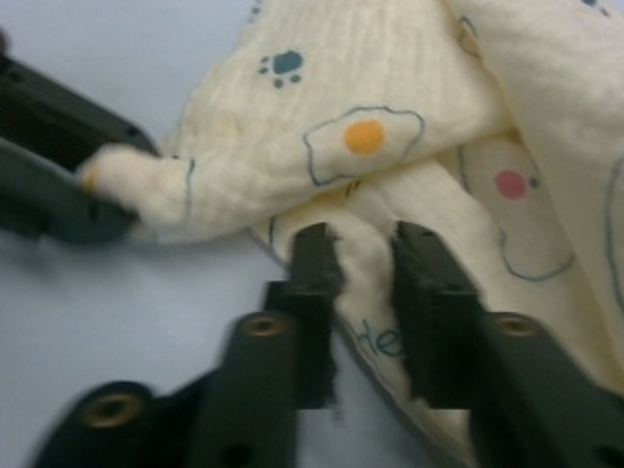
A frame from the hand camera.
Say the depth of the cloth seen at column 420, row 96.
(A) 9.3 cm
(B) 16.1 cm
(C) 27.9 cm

(A) 9.3 cm

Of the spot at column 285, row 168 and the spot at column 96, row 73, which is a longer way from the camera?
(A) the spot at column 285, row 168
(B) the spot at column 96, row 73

(B) the spot at column 96, row 73

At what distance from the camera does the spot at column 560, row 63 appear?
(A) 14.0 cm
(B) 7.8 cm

(B) 7.8 cm

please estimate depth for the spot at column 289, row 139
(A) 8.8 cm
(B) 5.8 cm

(A) 8.8 cm

